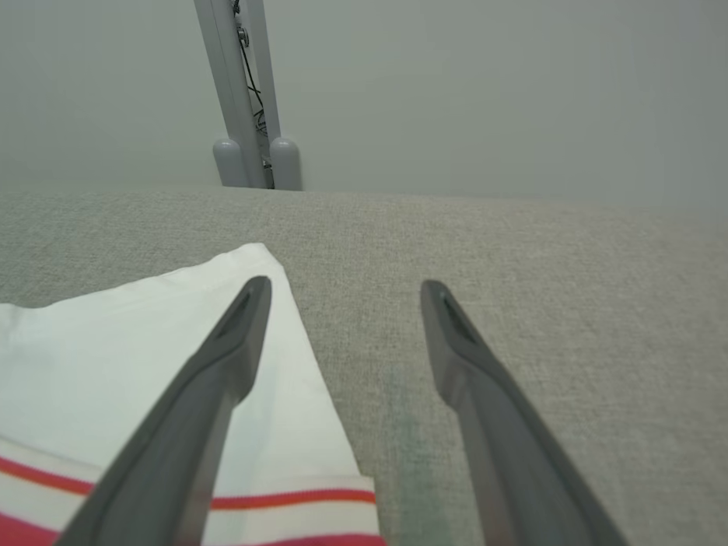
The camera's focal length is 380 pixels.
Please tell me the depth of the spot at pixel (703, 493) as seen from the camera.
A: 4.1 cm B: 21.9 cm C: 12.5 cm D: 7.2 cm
C
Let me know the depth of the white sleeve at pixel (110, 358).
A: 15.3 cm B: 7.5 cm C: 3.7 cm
A
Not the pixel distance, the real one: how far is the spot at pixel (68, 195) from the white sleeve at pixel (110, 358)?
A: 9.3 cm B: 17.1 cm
B
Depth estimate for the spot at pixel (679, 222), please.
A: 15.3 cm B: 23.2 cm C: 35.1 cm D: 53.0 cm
B
